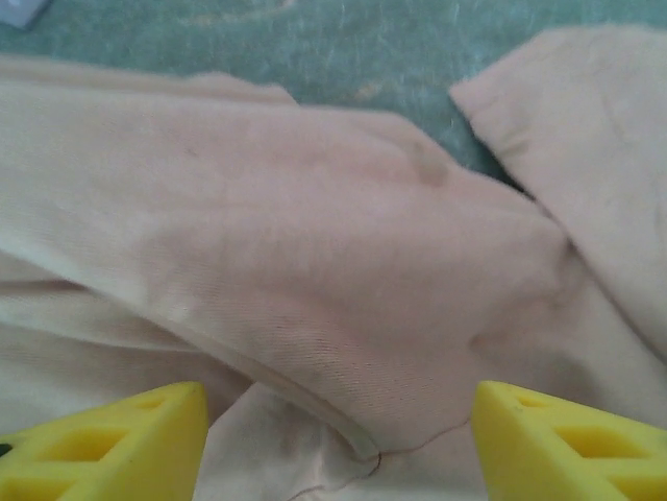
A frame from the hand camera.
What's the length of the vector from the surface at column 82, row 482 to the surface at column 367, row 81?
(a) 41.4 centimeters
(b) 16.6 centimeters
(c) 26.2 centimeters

(c)

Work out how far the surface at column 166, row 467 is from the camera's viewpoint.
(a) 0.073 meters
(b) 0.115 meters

(a)

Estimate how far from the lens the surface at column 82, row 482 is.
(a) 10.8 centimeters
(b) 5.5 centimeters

(b)

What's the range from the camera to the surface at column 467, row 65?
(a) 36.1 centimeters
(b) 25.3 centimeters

(b)

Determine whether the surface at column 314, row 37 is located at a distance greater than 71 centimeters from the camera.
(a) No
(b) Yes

(a)

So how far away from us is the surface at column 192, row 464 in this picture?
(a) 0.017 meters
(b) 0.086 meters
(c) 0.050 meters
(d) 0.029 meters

(b)

